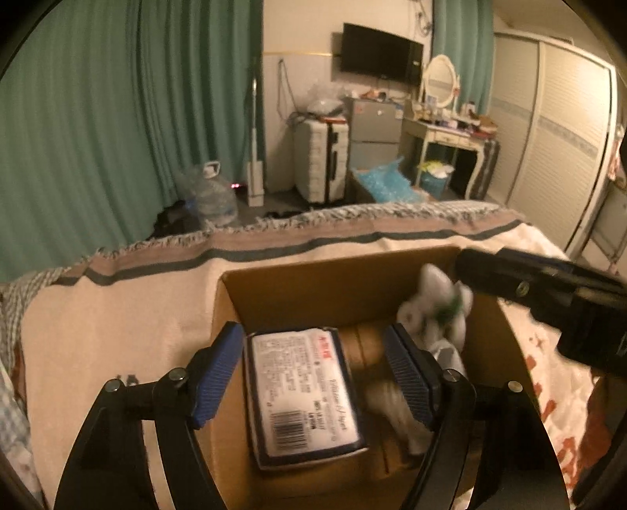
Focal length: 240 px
farther of the open cardboard box located at [314, 283] and the tissue pack located at [304, 396]:
The open cardboard box.
estimated depth of point [232, 77]:
130 cm.
straight-line distance point [106, 222] to the open cardboard box located at [314, 283]:
126 cm.
line length the tissue pack located at [304, 396] to point [398, 292]:
13 cm.
camera range to point [243, 301]:
20 cm.
estimated depth of point [398, 292]:
23 cm.
point [438, 264] depth value:
21 cm.
3D dist point [377, 436] to point [232, 77]:
199 cm.
